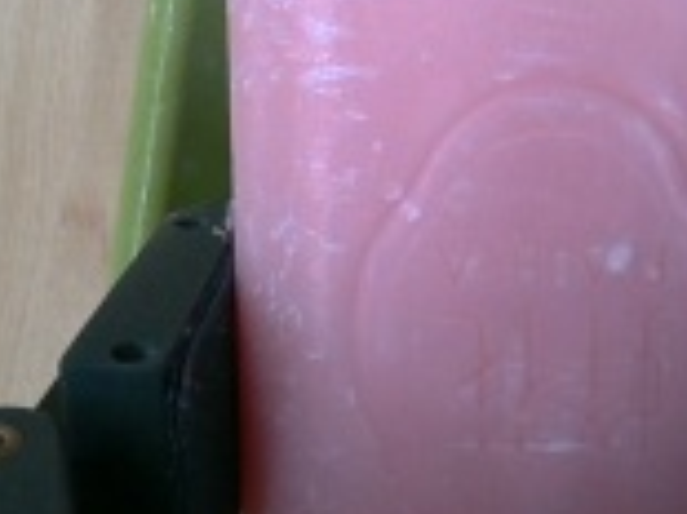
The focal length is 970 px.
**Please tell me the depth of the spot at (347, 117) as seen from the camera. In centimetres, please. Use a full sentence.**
Looking through the camera, the spot at (347, 117) is about 6.6 centimetres away.

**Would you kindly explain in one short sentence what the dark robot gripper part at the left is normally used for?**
It is normally used for grasping and holding objects.

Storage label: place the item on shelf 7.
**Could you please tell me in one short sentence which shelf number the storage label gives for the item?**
The label says the item should go on shelf 7.

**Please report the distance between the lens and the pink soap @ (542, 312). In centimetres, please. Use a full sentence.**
The camera sees the pink soap @ (542, 312) at a depth of 6.6 centimetres.

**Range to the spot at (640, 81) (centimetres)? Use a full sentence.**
The camera's distance to the spot at (640, 81) comes out to 6.4 centimetres.

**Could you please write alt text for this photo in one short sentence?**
A close-up of a smooth, shiny item with an embossed design beside a dark gripper part.

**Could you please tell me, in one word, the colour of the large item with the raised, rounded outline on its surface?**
Pink

